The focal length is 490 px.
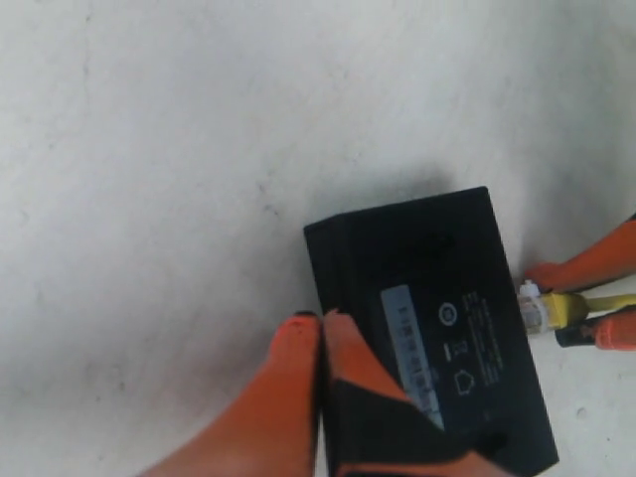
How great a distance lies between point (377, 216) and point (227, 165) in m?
0.04

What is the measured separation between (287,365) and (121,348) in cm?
4.9

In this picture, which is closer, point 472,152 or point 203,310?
point 203,310

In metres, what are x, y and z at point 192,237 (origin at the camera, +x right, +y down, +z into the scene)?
(-0.032, 0.005, 0.127)

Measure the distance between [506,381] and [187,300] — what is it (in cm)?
8.9

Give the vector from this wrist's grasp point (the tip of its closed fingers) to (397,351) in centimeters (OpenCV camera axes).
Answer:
(1.8, 0.2, 0.3)

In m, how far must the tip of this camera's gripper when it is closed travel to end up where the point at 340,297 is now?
0.01

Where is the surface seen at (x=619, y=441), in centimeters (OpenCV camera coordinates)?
(11.4, 8.4, 18.4)

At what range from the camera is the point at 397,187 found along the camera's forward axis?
0.16m

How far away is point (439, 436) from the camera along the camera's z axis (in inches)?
2.70

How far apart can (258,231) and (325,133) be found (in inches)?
1.49

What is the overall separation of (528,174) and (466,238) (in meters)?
0.07

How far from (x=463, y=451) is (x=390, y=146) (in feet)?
0.36

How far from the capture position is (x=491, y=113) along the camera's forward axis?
0.18 metres

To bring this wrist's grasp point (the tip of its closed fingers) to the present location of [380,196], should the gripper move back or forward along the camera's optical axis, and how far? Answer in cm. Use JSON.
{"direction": "forward", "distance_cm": 3.5}

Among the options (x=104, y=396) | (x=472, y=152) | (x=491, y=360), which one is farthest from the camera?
(x=472, y=152)

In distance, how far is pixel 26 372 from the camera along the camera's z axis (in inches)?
4.30

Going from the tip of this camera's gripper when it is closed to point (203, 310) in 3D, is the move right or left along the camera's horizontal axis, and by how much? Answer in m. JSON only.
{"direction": "left", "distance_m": 0.031}

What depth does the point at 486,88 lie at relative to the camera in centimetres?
18.4

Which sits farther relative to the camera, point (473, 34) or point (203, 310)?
point (473, 34)

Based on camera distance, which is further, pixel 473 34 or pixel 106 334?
pixel 473 34

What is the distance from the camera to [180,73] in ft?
0.45

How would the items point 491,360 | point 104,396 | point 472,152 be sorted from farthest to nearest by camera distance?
point 472,152
point 491,360
point 104,396

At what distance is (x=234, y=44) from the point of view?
14.5 centimetres

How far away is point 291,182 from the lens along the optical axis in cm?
14.2

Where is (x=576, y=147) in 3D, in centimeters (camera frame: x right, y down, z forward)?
(10.7, -2.8, 20.2)

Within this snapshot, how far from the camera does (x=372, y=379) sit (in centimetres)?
8.5
